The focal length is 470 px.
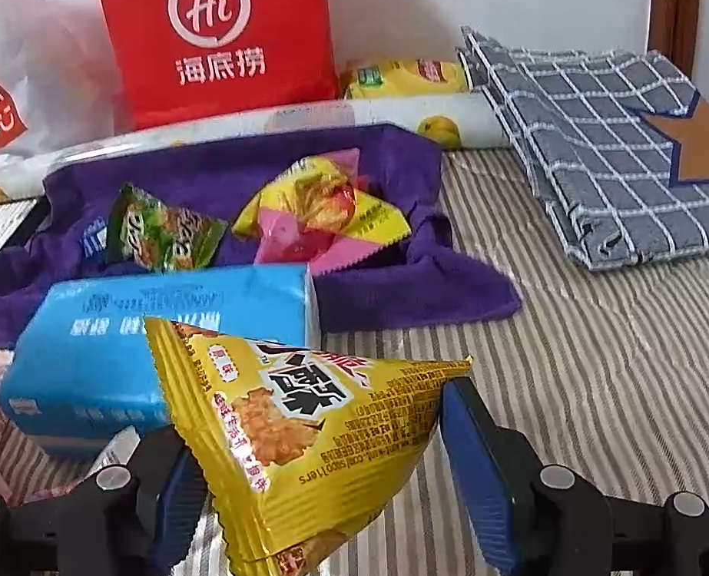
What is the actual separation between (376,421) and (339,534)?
0.088 ft

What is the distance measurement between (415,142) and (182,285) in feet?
0.808

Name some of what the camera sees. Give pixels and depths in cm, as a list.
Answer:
- yellow triangular snack packet [296, 423]: 9.4 cm

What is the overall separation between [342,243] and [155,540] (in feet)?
0.746

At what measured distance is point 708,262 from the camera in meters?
0.291

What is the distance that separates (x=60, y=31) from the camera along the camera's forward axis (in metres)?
0.394

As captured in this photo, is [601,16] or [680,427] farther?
[601,16]

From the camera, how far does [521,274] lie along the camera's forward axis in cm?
29.9

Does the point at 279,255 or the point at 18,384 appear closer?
the point at 18,384

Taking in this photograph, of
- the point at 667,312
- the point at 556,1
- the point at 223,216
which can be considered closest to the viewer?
the point at 667,312

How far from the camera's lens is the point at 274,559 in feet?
0.250

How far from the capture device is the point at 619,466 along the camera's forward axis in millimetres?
192

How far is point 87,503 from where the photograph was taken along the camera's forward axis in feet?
0.216

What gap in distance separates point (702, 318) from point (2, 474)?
1.444 feet

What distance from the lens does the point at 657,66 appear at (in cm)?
41.0

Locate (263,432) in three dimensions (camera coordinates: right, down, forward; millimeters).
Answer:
(-18, 29, 90)

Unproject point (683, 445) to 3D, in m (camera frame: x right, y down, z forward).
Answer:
(0.170, 0.083, 0.192)

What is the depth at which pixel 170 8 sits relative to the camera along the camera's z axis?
376mm
